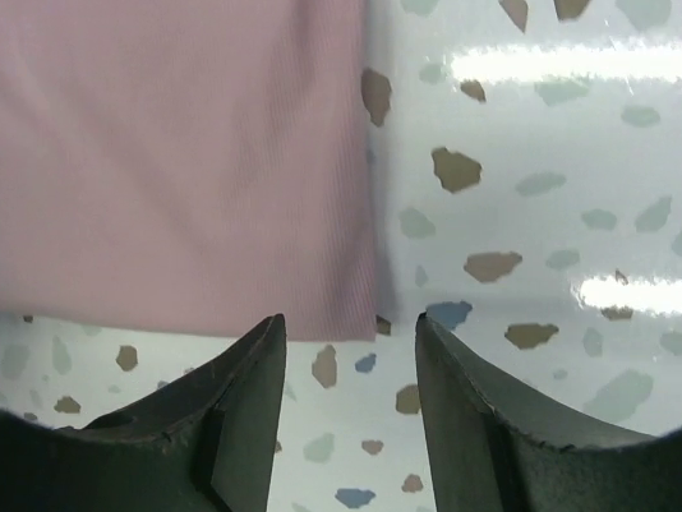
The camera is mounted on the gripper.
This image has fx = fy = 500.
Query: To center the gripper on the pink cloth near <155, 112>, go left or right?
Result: left
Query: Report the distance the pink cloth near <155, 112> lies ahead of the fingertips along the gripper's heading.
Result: around 107 mm
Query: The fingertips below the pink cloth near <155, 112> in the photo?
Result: yes
